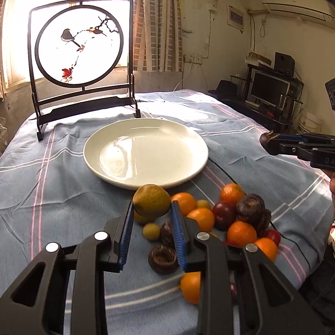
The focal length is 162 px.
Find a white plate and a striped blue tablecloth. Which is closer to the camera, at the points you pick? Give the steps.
White plate: at (127, 174), depth ~ 29.1 cm
Striped blue tablecloth: at (22, 203), depth ~ 22.1 cm
Comparison: 22.1 < 29.1
Closer: striped blue tablecloth
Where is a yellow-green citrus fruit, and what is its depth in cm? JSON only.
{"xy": [151, 200], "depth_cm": 11.3}
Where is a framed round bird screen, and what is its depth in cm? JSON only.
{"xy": [79, 48], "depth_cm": 37.7}
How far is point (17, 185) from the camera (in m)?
0.250
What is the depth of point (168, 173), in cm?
29.8
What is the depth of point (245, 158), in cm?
32.7
